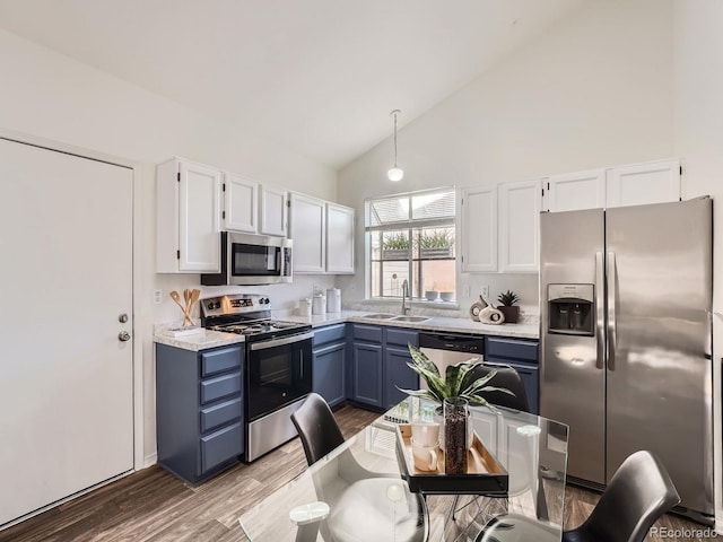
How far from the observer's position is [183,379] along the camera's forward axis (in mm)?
2451

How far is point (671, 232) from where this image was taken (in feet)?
6.93

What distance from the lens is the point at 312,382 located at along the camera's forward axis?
10.7 feet

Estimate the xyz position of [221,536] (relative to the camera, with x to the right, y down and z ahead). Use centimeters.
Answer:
(-76, 145, 190)

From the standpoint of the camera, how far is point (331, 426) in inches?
67.5

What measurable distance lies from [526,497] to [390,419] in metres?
0.71

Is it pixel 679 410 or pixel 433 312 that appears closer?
pixel 679 410

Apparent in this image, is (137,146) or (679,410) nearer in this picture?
(679,410)

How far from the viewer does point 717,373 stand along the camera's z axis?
2.01m

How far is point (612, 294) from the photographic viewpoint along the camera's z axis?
2.24m

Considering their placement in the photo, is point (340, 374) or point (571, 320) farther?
point (340, 374)

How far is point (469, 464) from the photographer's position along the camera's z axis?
130 centimetres

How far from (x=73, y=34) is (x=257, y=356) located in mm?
2350

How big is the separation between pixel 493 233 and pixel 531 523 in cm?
233

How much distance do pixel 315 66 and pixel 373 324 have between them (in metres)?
2.40

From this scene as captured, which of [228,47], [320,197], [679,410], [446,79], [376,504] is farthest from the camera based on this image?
[320,197]

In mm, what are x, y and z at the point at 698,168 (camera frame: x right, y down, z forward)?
(2171, -658, 2252)

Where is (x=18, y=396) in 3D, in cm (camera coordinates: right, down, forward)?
(-202, 74, 206)

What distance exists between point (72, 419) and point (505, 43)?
4.62 meters

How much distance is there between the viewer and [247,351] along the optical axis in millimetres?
2637

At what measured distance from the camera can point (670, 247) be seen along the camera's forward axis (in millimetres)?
2107

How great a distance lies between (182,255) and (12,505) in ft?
5.63

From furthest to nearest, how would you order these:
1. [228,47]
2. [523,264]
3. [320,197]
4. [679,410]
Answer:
[320,197]
[523,264]
[228,47]
[679,410]
